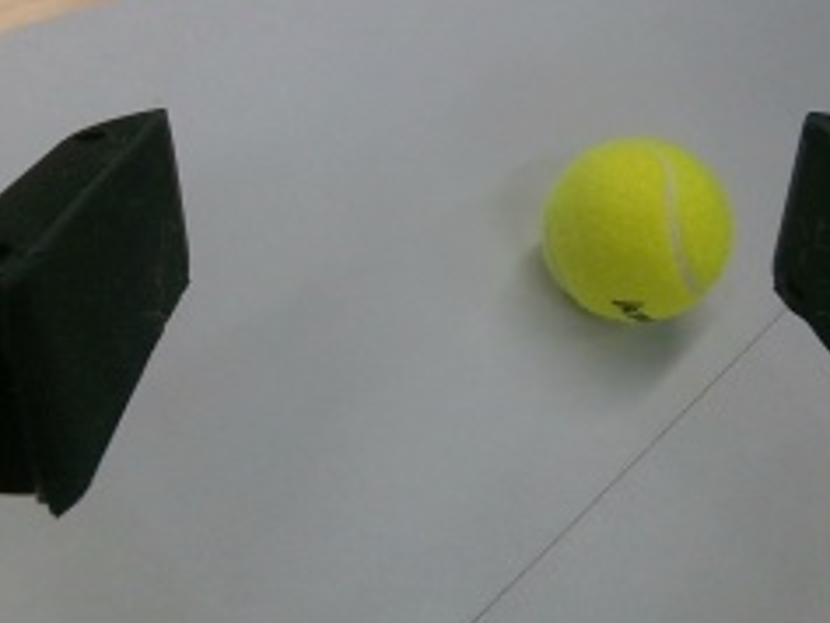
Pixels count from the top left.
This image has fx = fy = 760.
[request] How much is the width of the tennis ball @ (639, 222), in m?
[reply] The tennis ball @ (639, 222): about 0.062 m.
